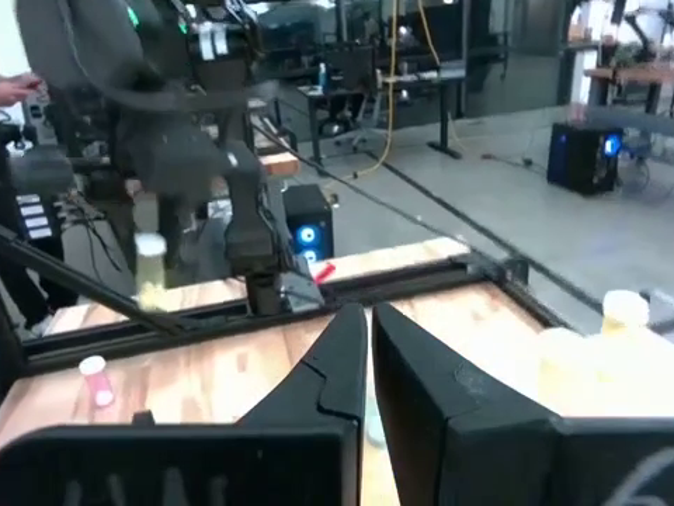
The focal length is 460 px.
**Question:** depth check: the point at [673, 90] beyond the point at [348, 37]?
[A] No
[B] Yes
**Answer:** A

**Question:** Tell me the distance from the viewpoint to the point at [391, 184].
[A] 4.03 m
[B] 1.33 m
[C] 2.32 m
**Answer:** A

**Question:** In terms of depth, which comes first from the camera: the point at [626, 290] or the point at [639, 165]?
[A] the point at [639, 165]
[B] the point at [626, 290]
**Answer:** B

